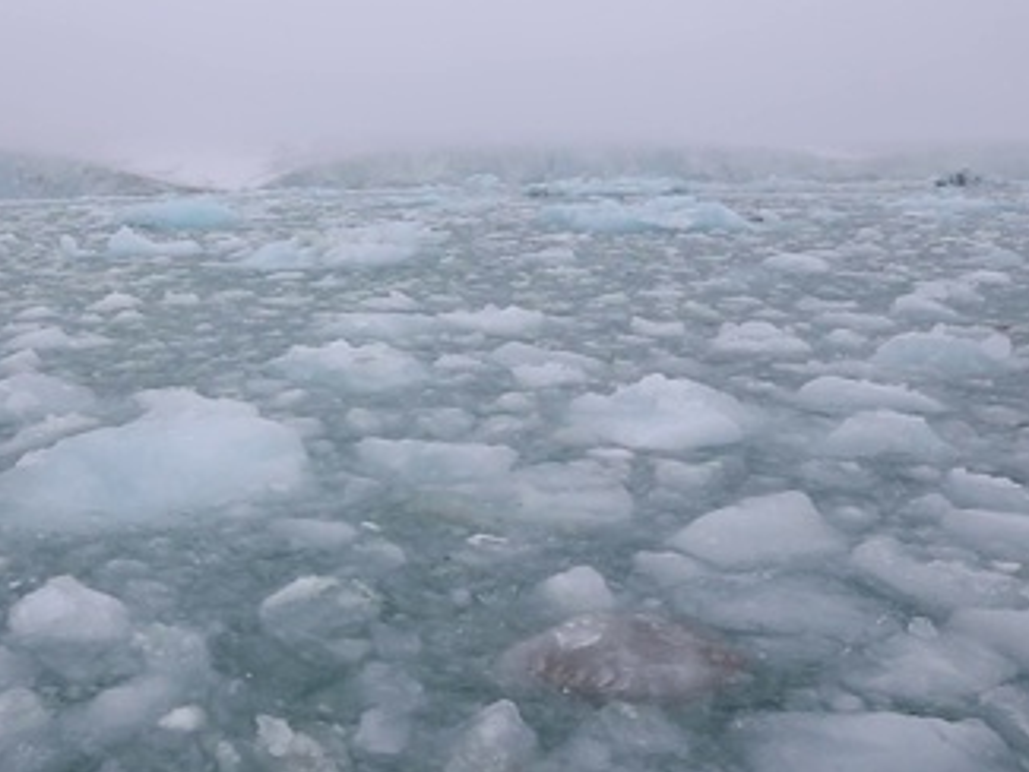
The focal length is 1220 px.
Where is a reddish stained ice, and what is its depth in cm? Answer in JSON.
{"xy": [622, 659], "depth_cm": 408.9}
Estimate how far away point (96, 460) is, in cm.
570.2
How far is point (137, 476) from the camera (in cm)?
567.6
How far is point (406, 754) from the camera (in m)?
3.720
